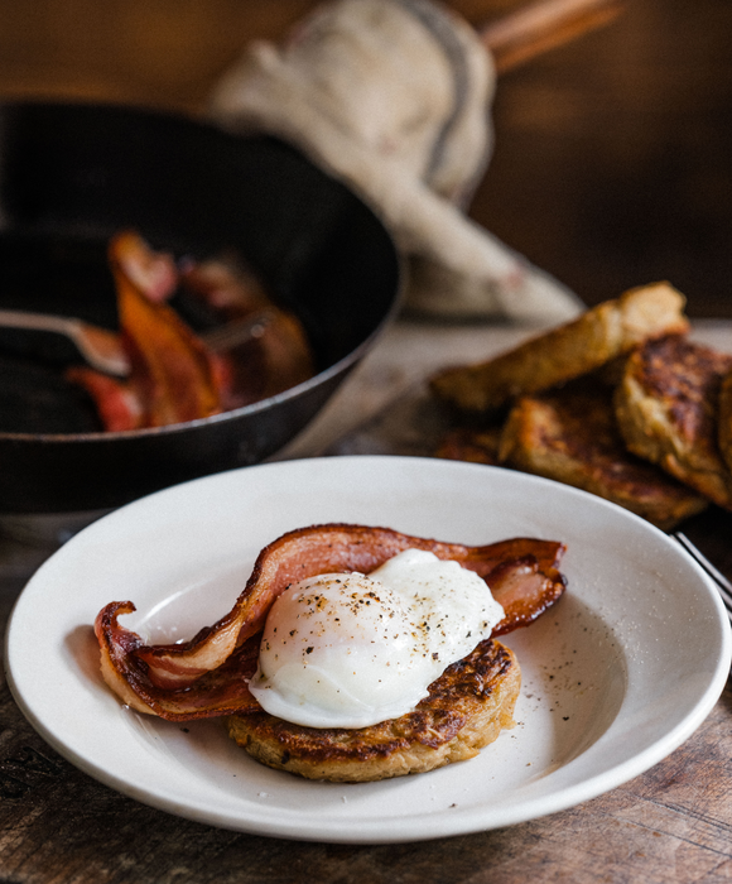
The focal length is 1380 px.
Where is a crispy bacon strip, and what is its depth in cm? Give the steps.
Position in the image: (277, 570)
Edges: (102, 672), (560, 543)
Size in pixels = √((560 − 102)² + (672 − 543)²) = 476 px
True size ≈ 14.2 cm
Distance from the camera = focal length × true size ÷ size in pixels = 1380 × 14.2 ÷ 476 = 41.2 cm
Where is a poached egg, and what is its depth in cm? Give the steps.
Position in the image: (369, 640)
Edges: (253, 691), (487, 590)
Size in pixels = √((487 − 253)² + (691 − 590)²) = 255 px
True size ≈ 7.4 cm
Distance from the camera = focal length × true size ÷ size in pixels = 1380 × 7.4 ÷ 255 = 40.0 cm
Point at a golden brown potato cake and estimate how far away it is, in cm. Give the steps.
Position in the image: (403, 738)
Edges: (259, 760), (516, 695)
Size in pixels = √((516 − 259)² + (760 − 695)²) = 265 px
True size ≈ 7.4 cm
Distance from the camera = focal length × true size ÷ size in pixels = 1380 × 7.4 ÷ 265 = 38.5 cm
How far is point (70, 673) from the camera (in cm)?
39.4
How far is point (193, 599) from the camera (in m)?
0.447
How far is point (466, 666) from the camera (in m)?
0.408
